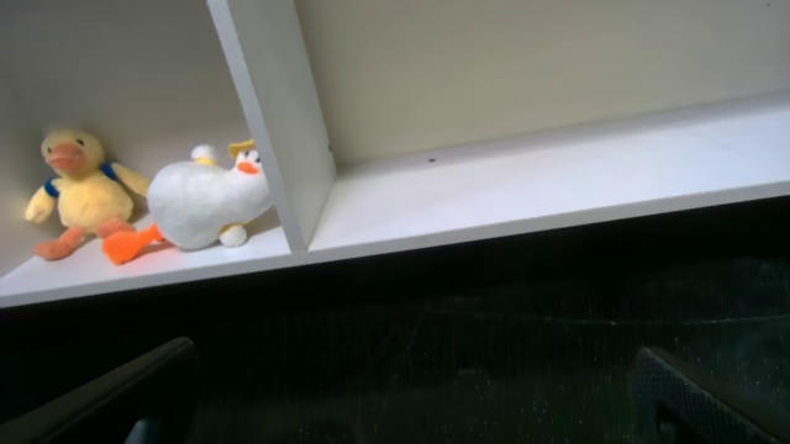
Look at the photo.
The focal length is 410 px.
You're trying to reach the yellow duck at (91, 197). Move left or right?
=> That's left.
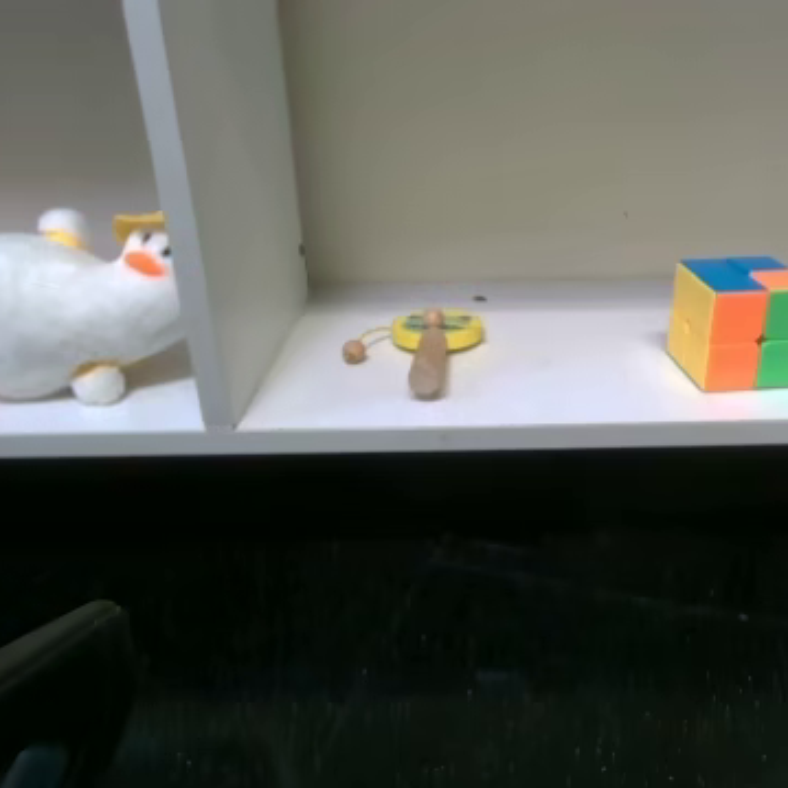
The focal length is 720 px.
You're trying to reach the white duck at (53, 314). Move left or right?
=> That's left.
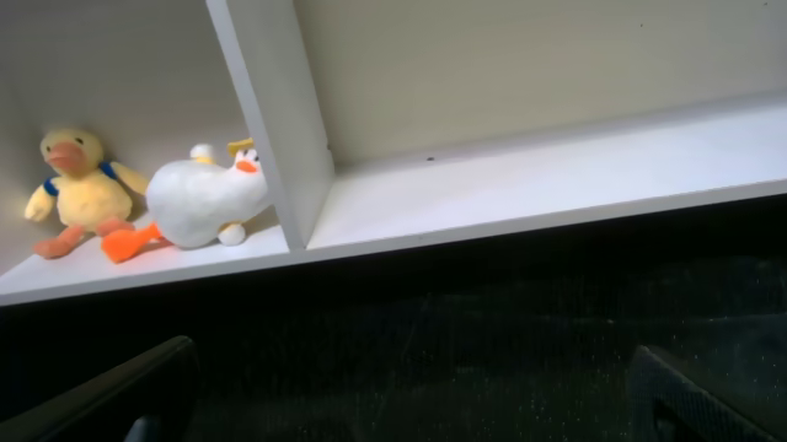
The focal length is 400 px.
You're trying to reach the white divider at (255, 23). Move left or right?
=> That's left.
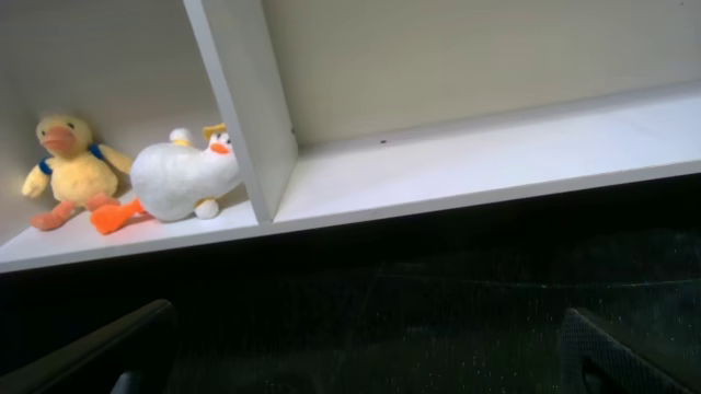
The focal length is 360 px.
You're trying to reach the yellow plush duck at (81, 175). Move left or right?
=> That's left.
